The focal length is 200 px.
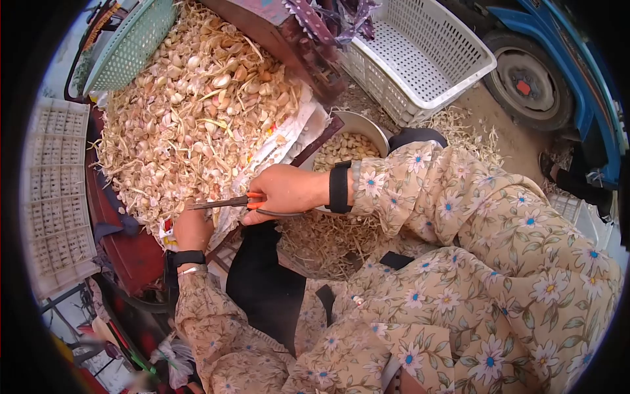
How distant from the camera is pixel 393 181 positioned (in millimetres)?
213

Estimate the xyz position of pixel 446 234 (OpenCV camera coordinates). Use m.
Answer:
(0.132, 0.037, 0.193)

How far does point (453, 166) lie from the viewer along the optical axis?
0.610 feet

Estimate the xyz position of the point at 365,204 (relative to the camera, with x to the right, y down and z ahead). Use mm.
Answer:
(46, 4, 234)

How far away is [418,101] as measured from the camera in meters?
0.39

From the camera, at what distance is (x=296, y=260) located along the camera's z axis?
790 mm

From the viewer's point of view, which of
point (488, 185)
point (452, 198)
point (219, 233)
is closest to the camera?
point (488, 185)

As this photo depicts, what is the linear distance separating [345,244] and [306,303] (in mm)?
370

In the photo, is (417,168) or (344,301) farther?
(344,301)

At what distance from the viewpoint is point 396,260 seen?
0.999ft

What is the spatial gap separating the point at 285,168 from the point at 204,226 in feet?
0.65

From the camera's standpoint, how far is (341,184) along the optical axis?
0.23 m

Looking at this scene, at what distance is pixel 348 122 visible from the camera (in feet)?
1.74

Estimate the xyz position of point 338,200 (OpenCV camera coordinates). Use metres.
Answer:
(0.014, 0.000, 0.243)

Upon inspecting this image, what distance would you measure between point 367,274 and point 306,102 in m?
0.30

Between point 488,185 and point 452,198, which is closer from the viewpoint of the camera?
point 488,185

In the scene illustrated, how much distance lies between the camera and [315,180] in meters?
0.25

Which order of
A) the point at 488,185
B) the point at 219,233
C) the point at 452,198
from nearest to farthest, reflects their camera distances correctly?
1. the point at 488,185
2. the point at 452,198
3. the point at 219,233

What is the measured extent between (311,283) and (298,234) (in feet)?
1.09

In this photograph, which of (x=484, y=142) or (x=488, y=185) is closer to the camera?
(x=488, y=185)

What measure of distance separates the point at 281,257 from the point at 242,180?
1.602 feet

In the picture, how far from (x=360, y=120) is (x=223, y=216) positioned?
1.318 feet

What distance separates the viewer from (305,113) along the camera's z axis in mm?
290
